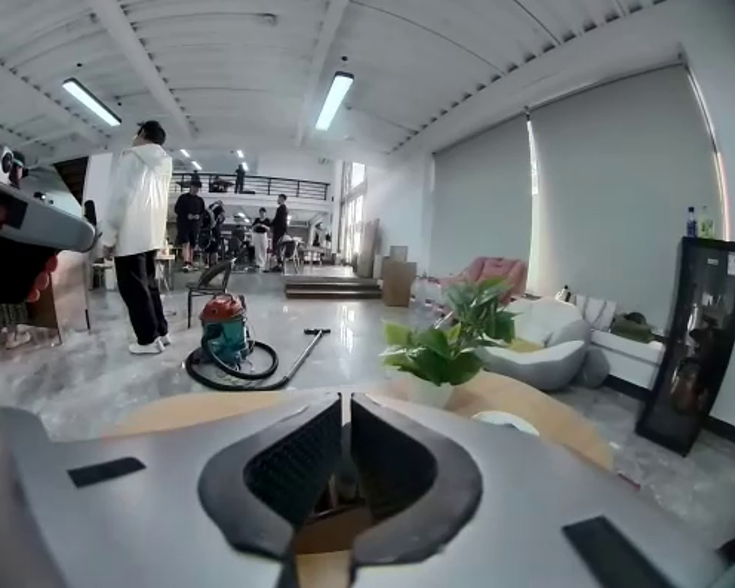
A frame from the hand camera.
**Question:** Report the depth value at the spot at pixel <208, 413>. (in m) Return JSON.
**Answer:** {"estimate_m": 0.35}

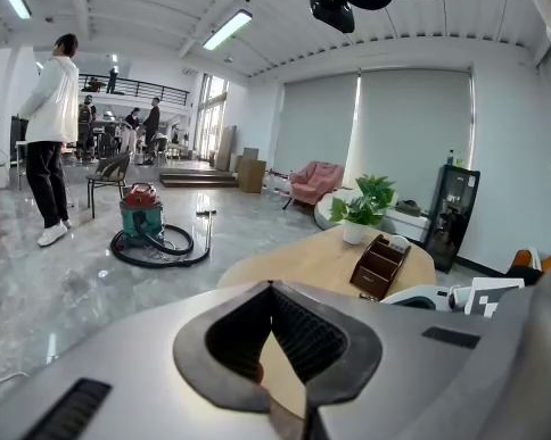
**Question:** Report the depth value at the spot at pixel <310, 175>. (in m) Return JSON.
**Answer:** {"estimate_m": 2.85}

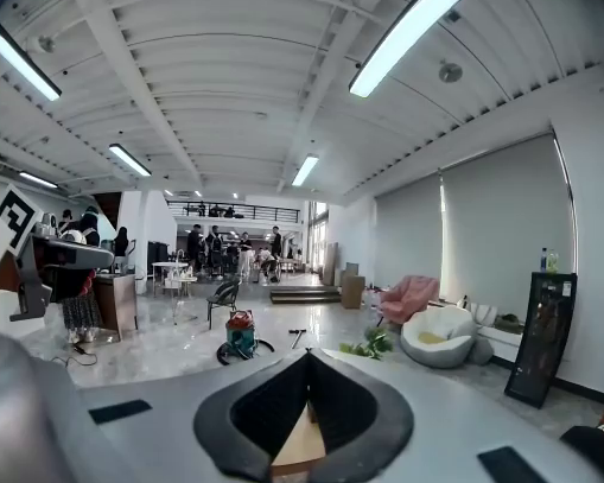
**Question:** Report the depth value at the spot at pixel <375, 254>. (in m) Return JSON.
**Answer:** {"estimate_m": 3.86}

